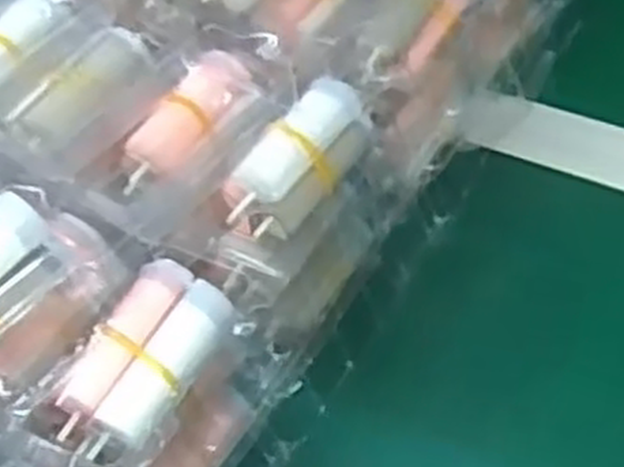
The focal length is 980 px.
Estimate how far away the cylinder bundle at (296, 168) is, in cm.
37.3
